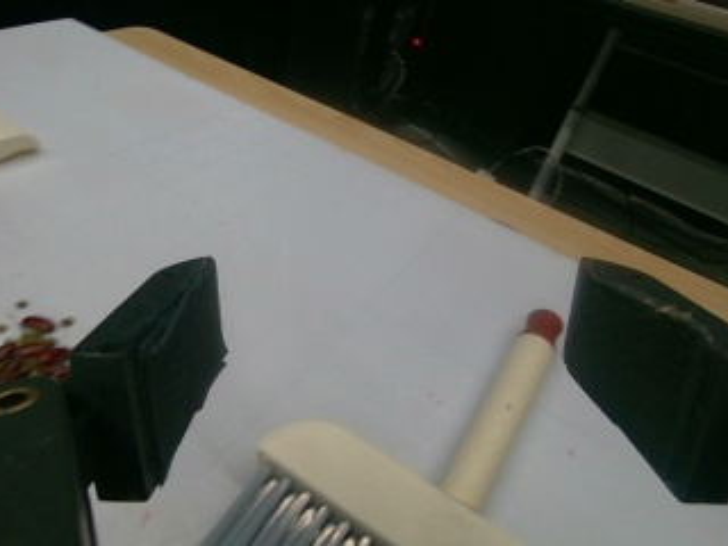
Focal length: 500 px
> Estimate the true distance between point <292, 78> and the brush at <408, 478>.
1571 mm
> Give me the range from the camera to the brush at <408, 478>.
208 mm
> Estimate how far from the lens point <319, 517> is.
193 mm
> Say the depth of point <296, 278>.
312 mm
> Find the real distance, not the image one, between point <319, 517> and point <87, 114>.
387 mm
